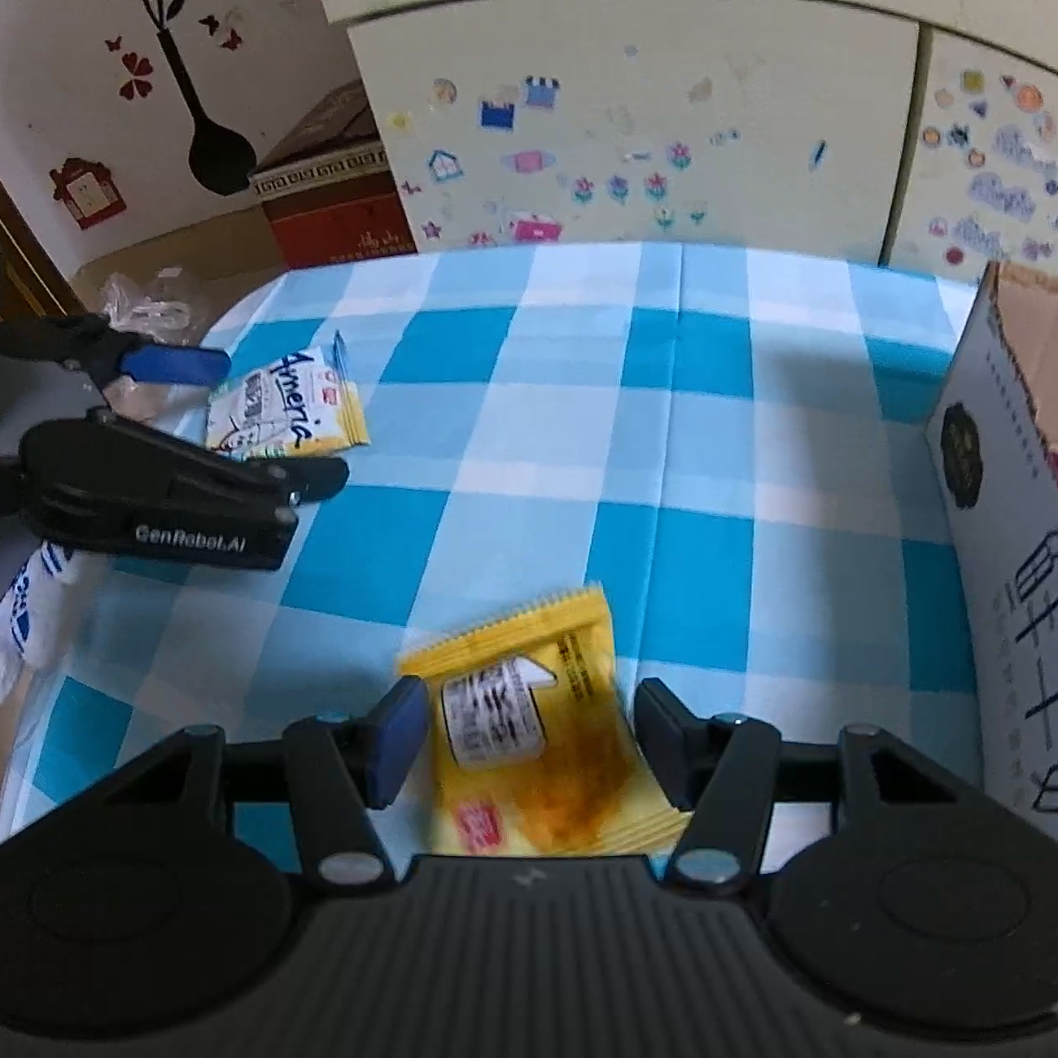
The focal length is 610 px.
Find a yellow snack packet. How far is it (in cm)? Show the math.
Location: (537, 717)
Opposite edges: (435, 790), (624, 719)
Size in pixels = sqrt((624 - 435)**2 + (790 - 719)**2) = 202 px
Physical size ~ 4.7 cm
Depth = focal length * physical size / size in pixels = 610 * 4.7 / 202 = 14.2 cm
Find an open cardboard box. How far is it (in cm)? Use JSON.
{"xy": [1025, 505], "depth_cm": 13.0}
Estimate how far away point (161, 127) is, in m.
0.649
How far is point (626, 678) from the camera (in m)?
0.179
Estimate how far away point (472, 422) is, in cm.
24.3
